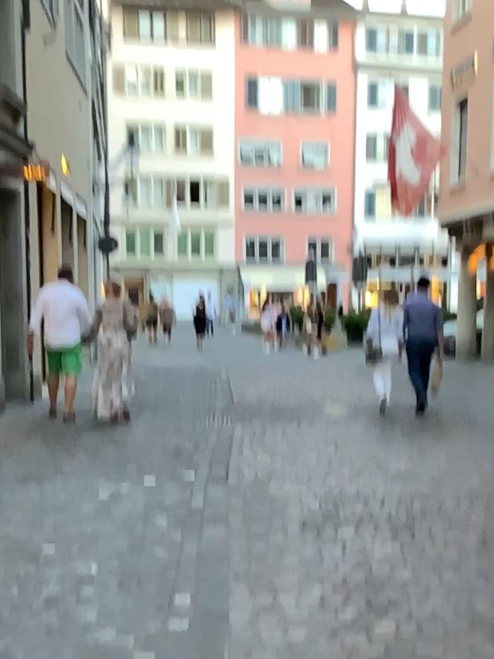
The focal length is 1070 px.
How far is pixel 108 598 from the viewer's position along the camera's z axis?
4.63 m

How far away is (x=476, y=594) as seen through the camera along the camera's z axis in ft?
13.8

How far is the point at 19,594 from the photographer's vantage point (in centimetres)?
475

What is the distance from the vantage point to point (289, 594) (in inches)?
173
